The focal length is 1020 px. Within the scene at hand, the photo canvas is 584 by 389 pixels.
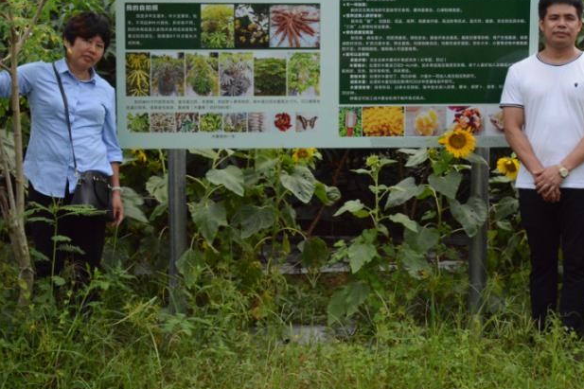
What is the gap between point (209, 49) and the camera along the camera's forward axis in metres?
4.84

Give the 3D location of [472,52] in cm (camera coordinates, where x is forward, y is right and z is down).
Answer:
(496, 89, -70)

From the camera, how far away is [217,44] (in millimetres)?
4838

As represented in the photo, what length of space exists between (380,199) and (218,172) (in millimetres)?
1375

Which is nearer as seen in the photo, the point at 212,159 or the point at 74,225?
the point at 74,225

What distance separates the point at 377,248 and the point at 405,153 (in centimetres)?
105

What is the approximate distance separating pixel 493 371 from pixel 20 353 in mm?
1885

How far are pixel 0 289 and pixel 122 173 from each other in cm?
119

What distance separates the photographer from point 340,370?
409 cm

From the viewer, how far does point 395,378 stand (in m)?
4.00

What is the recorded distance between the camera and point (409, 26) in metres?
4.91

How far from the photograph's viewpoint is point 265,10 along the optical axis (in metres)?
4.83

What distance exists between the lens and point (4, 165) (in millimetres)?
4226

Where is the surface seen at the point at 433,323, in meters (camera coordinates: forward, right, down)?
(4.60, 0.64, 0.58)

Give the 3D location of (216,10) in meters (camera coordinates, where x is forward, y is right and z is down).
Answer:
(4.81, -0.36, -0.87)

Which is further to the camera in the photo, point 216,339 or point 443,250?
point 443,250

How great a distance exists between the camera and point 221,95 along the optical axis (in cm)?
487

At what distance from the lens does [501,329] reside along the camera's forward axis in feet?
15.7

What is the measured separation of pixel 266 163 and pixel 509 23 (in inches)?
54.9

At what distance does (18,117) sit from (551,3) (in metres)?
2.38
